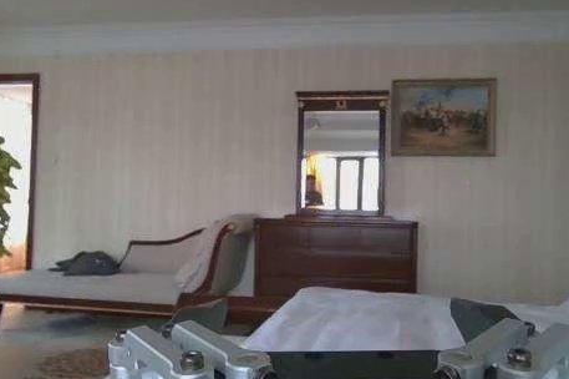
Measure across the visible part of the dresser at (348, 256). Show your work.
True span ≈ 113.8 cm
Endpoints: (255, 256), (416, 256)
Span in pixels = 416 - 255 = 161 px
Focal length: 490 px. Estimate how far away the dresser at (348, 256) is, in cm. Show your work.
Depth = focal length · true span / span in pixels = 490 · 113.8 / 161 = 346.3 cm
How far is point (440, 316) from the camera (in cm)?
154.7
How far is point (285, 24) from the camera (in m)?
4.002
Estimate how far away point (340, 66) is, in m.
3.964
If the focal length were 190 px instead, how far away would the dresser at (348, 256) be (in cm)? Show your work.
Depth = focal length · true span / span in pixels = 190 · 113.8 / 161 = 134.3 cm
